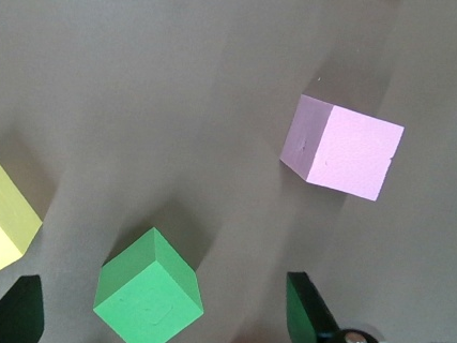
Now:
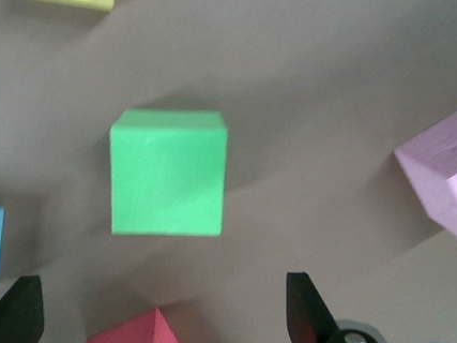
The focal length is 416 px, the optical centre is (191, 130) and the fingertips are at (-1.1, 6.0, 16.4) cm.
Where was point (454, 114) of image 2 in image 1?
[297, 107]
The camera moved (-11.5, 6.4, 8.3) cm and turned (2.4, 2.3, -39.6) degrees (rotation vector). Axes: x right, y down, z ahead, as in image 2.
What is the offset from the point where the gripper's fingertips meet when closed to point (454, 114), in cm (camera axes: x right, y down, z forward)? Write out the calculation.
In image 1: (297, 107)
Lens distortion: small
Corrected for the turn = (297, 107) rotated by (-2.4, -2.3, 39.6) degrees = (266, 190)
Shift in x = 266 - 454 = -188 px
Pixels from centre = 266 - 191 = 75 px
Depth = (focal length * move right - pixels from centre * move ahead) / shift = (416 * (-11.5) - 75 * 8.3) / (-188) = (-4784 - 622.5) / (-188) = -5406.5 / (-188) = 28.8 cm
Right of the camera ≈ 18.4 cm
Down from the camera ≈ -1.1 cm
Offset = (right, down, depth) - fingertips = (18.4, -1.1, 28.8) - (-1.1, 6.0, 16.4) = (19.5, -7.1, 12.4) cm
Would the fingertips close on that exact spot? no
